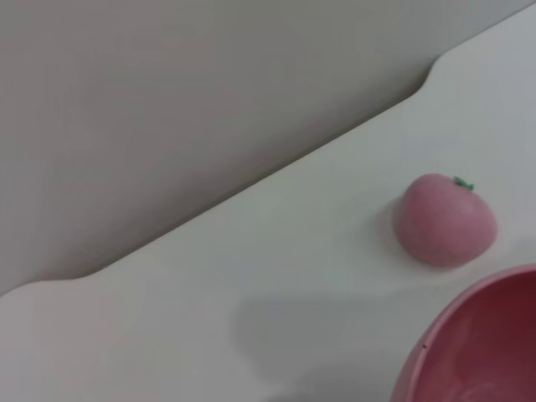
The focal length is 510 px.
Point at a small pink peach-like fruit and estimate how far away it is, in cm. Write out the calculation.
Location: (445, 220)
Edges: (401, 200), (485, 250)
Span in the image = sqrt((485 - 401)^2 + (250 - 200)^2) = 98 px
Actual span: about 6.2 cm
Depth = focal length * actual span / span in the image = 510 * 6.2 / 98 = 32.3 cm
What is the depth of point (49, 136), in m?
0.313
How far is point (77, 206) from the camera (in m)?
0.365
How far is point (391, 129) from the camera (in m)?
0.432
